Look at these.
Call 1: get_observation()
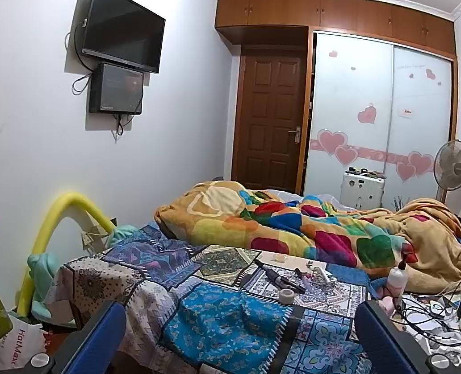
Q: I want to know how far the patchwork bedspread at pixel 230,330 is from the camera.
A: approx. 554 mm
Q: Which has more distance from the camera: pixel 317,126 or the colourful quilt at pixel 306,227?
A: pixel 317,126
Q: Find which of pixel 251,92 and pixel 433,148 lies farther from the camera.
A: pixel 251,92
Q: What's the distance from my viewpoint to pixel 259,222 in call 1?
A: approx. 1114 mm
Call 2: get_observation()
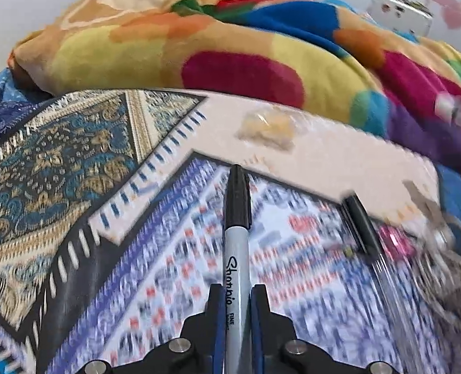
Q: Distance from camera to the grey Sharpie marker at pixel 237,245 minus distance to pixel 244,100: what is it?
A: approx. -111 mm
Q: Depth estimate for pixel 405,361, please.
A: approx. 95 mm
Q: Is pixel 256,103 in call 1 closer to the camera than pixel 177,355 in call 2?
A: no
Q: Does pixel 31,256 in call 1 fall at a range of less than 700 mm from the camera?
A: no
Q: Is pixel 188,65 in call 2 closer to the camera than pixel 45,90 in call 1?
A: yes
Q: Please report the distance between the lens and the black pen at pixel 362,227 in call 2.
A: approx. 143 mm
